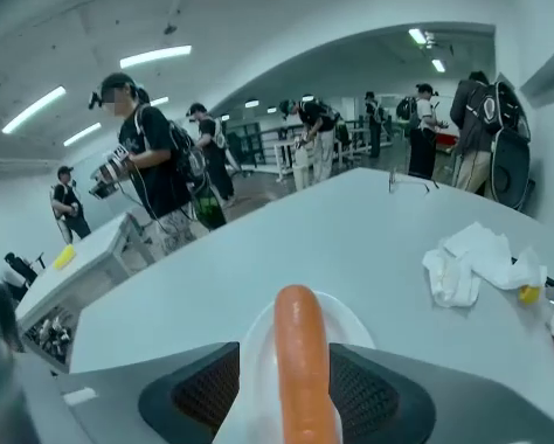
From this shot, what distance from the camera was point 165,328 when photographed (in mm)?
193

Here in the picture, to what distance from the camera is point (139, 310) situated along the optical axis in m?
0.233

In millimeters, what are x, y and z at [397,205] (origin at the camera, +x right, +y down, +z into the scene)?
(273, -47, 358)

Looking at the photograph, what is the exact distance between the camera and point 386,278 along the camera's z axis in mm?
195

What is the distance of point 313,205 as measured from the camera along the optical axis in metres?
0.432

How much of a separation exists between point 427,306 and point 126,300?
47.8cm

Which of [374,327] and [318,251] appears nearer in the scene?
[374,327]

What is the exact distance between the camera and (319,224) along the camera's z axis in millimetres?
346

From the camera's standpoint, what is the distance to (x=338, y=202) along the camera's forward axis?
16.58 inches

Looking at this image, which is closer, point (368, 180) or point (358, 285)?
point (358, 285)

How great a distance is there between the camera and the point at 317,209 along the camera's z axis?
408 mm

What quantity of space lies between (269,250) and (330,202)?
0.214 meters

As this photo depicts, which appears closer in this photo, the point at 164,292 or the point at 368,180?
the point at 164,292

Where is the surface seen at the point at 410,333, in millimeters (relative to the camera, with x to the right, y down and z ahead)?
(135, 106, 126)

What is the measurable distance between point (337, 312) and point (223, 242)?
26.9cm

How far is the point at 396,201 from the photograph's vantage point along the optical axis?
1.230ft

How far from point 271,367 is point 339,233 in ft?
0.797
